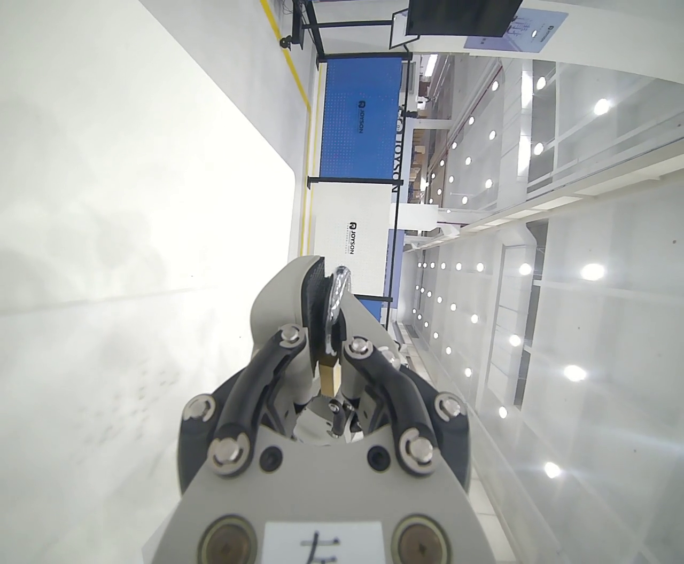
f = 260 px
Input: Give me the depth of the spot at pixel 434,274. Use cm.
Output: 1010.5
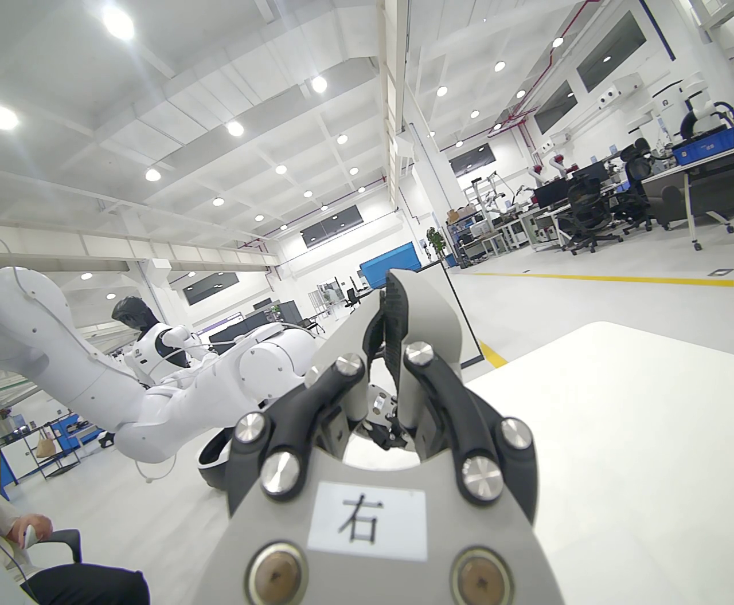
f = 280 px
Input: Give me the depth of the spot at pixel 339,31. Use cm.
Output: 332.7
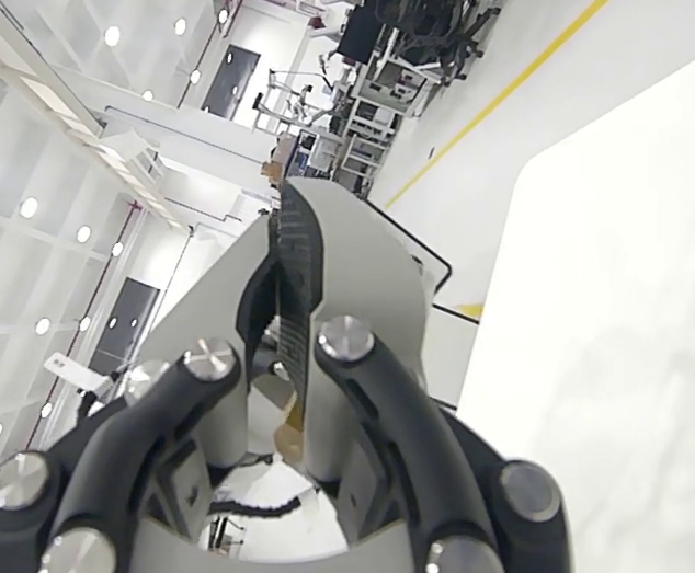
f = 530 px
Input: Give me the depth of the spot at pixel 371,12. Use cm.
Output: 464.5
